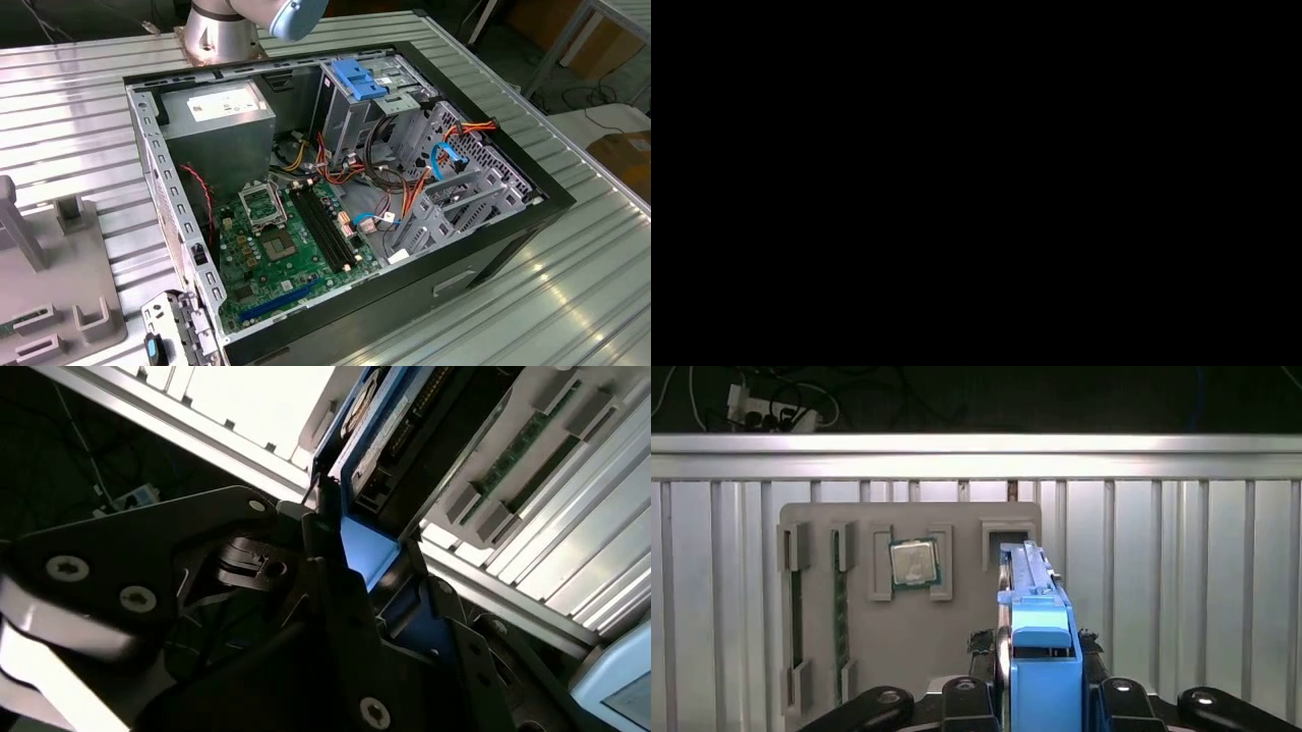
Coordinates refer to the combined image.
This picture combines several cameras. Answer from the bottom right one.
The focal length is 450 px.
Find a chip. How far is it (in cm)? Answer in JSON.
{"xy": [914, 562], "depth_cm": 34.4}
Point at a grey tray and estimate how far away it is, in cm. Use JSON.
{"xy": [927, 642], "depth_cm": 35.9}
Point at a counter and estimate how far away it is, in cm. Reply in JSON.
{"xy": [1208, 587], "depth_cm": 37.4}
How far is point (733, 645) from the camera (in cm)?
36.0
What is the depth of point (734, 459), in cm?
35.7
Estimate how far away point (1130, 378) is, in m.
1.21
